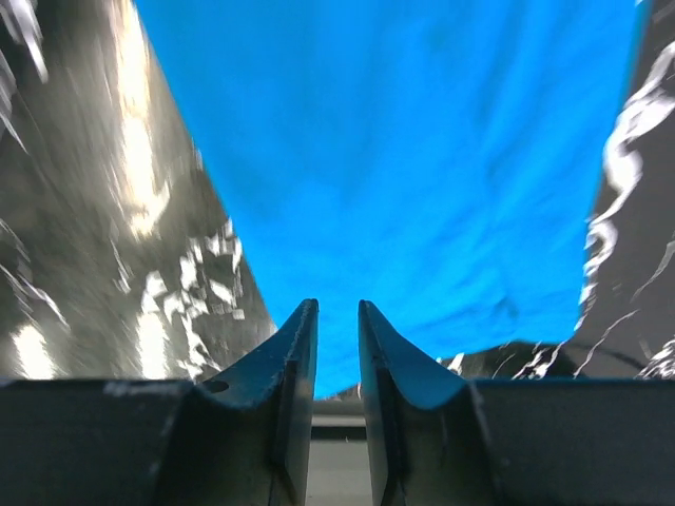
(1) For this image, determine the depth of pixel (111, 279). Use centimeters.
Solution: 20.4 cm.
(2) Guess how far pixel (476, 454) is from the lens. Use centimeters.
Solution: 4.2 cm.
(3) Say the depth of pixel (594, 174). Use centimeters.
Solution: 20.4 cm.
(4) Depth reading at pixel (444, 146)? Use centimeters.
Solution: 18.3 cm.
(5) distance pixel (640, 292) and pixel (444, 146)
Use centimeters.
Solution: 17.1 cm.
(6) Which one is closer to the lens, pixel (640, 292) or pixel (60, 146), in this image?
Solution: Pixel (60, 146).
